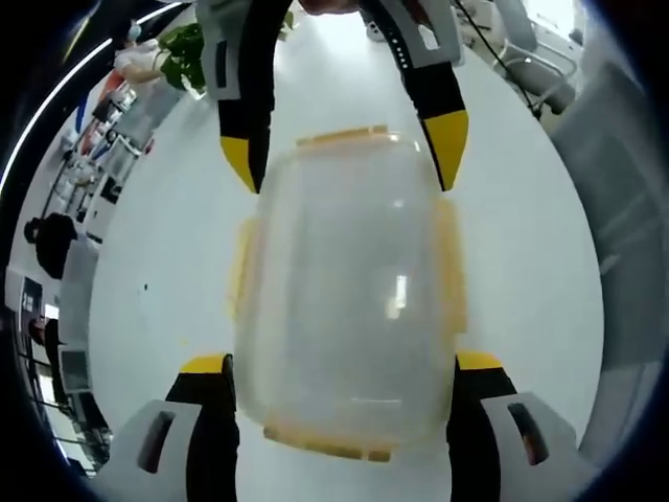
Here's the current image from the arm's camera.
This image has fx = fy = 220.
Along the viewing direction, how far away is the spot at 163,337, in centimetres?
Roughly 21.0 centimetres.
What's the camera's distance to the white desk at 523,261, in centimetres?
Roughly 13.6 centimetres.
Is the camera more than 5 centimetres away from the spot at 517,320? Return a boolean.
True
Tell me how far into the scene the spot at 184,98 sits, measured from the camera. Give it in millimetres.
Roughly 682 millimetres.
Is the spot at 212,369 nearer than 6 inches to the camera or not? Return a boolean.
True
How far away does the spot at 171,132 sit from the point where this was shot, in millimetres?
Roughly 492 millimetres.
